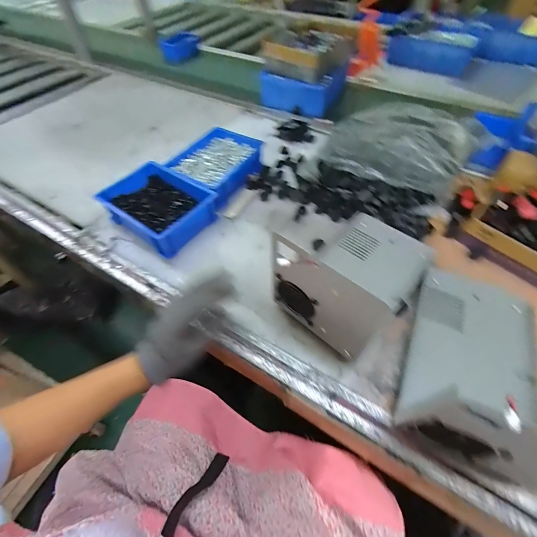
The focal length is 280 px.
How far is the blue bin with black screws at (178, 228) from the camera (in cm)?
56.8
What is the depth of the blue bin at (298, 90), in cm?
87.3
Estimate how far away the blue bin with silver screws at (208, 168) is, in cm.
65.2
